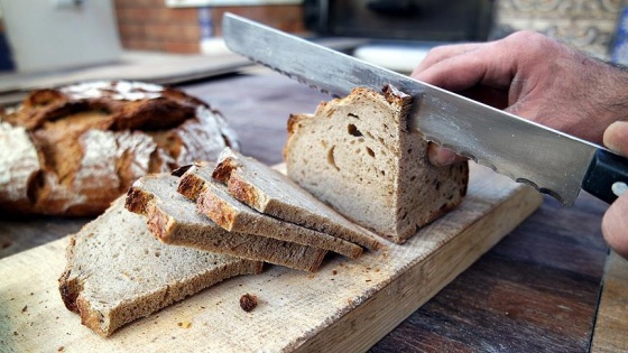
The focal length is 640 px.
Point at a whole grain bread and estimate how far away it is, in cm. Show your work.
Location: (204, 232)
Edges: (128, 196), (316, 268)
Apparent size = sqrt((316 - 128)^2 + (268 - 196)^2) = 201 px
True size: about 10.5 cm
Distance = focal length * true size / apparent size = 640 * 10.5 / 201 = 33.4 cm
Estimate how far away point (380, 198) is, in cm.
38.0
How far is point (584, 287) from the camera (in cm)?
37.9
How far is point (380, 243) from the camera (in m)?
0.38
